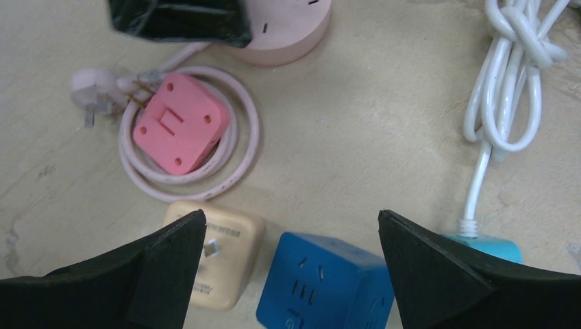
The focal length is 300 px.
Query: If the camera image were flipped horizontally, on which side of the white adapter at (235,229) would the blue cube socket at (327,290) appear, right or left? Return JSON.
Result: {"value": "left"}
Query: If the plug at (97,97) were knocked straight sideways toward the farther of the photo's left and right edges, which edge would it head for, right or left? Return JSON.
Result: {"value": "right"}
Query: Which way does the round pink power socket at (289,22) slide in the picture if it's pulled toward the plug, left or right? Return JSON.
Result: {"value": "left"}
Query: Which way, right or left, should the view swing so the shot moves off the round pink power socket at (289,22) and onto the pink adapter at (184,121)? Return JSON.
Result: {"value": "left"}
Query: Which way, right or left, should the view swing so the shot moves off the white adapter at (235,229) and onto the blue cube socket at (327,290)? Return JSON.
Result: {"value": "right"}
